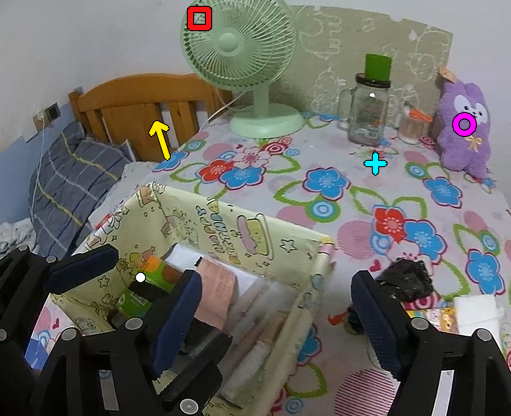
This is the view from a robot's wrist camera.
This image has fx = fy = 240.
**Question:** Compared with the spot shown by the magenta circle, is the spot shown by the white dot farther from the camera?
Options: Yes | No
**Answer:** No

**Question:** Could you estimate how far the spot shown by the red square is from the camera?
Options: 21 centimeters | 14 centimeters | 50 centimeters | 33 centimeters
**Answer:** 33 centimeters

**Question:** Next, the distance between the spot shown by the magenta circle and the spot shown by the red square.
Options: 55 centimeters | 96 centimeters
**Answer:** 55 centimeters

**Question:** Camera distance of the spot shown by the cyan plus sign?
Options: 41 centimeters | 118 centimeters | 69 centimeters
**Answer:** 41 centimeters

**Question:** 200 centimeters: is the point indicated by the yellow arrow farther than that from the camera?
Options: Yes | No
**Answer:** No

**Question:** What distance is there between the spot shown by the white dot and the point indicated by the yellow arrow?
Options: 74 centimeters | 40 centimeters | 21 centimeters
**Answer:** 74 centimeters

